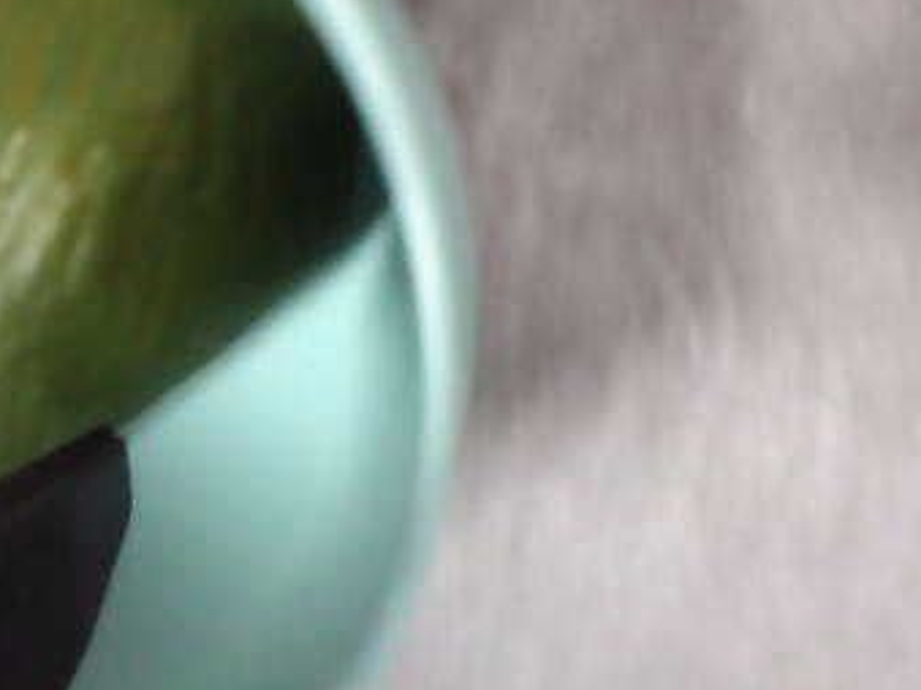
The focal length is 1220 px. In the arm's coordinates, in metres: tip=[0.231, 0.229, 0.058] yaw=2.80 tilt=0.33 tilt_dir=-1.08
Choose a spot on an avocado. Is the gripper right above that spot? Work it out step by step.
Avocado: at (31, 186)
Going straight down, the gripper lands at: (650, 359)
Gap right in the image ≈ -0.046 m
Gap up in the image ≈ 0.029 m
Image right, in the arm's axes = (cos(yaw), sin(yaw)) = (cos(2.80), sin(2.80)) = (-0.942, 0.335)
Image up, in the arm's axes = (-sin(yaw), cos(yaw)) = (-0.335, -0.942)
Move = gap right × image right + gap up × image up = -0.046 × (-0.942, 0.335) + 0.029 × (-0.335, -0.942) = (0.034, -0.043) m
Goal = tip + move = (0.231, 0.229) + (0.034, -0.043) = (0.265, 0.186) m
Distance to move = √(0.034² + (-0.043)²) = 0.055 m
Lined up (within 0.02 m)? 0.055 ≥ 0.02, so no
